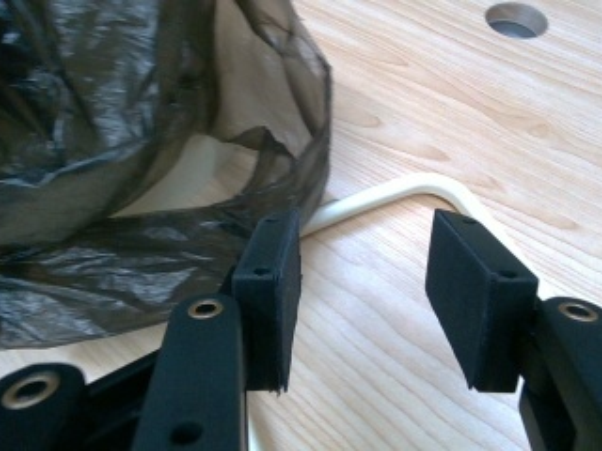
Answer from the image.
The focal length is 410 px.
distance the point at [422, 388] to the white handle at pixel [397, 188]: 0.105 m.
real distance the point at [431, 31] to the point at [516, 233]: 0.189 m.
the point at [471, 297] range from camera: 0.078 m.
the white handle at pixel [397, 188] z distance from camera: 0.228 m.
